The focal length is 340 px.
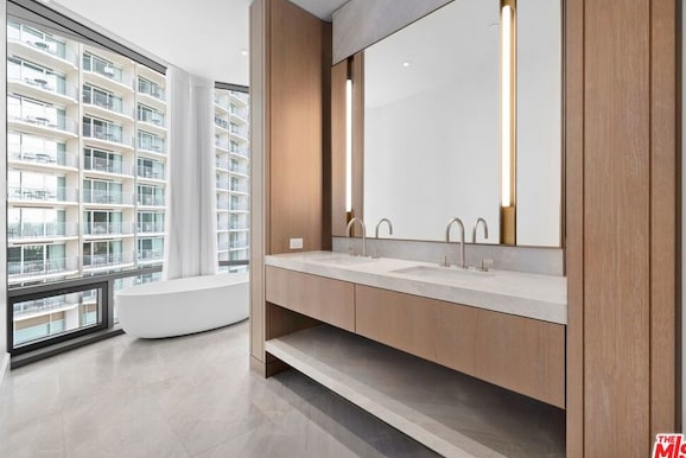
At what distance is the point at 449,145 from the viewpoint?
6.63 ft

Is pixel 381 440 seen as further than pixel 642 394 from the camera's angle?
Yes

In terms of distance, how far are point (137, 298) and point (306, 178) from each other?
72.6 inches

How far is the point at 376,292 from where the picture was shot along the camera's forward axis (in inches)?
64.8

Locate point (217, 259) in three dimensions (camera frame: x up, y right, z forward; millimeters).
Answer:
(-367, -1537, 4060)

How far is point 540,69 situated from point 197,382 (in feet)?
9.07

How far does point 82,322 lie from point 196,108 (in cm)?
250

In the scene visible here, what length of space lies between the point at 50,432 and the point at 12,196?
181cm

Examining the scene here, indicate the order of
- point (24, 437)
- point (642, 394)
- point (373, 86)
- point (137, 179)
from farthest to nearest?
point (137, 179)
point (373, 86)
point (24, 437)
point (642, 394)

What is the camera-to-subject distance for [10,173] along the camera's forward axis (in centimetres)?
246

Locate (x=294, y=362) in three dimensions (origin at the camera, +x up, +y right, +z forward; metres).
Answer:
(-0.85, -0.31, 2.15)

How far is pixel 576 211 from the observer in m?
1.00

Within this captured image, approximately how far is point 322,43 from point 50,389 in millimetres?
3190

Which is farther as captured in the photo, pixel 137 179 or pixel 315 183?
pixel 137 179

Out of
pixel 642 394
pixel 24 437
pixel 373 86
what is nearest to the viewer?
pixel 642 394

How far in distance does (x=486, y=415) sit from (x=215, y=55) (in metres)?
3.65

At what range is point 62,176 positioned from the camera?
2.81 m

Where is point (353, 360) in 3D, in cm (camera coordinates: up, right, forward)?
(-81, 6, 210)

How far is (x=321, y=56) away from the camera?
272 centimetres

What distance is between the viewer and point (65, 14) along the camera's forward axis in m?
2.56

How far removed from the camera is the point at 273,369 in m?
2.47

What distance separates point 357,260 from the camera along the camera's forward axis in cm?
228

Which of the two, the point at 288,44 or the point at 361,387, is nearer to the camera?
the point at 361,387
